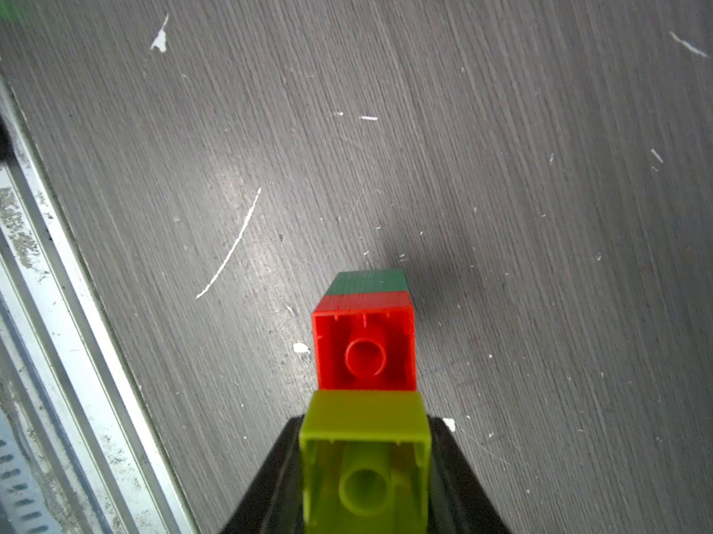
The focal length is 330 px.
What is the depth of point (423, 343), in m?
0.204
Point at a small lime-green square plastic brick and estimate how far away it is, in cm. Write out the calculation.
Location: (364, 436)
Endpoints: (301, 463), (428, 463)
Size in the image = 428 − 301 = 127 px
Actual size ≈ 3.0 cm
Depth = focal length × actual size / size in the image = 330 × 3.0 / 127 = 7.8 cm
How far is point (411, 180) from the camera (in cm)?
19.2
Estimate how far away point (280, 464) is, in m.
0.069
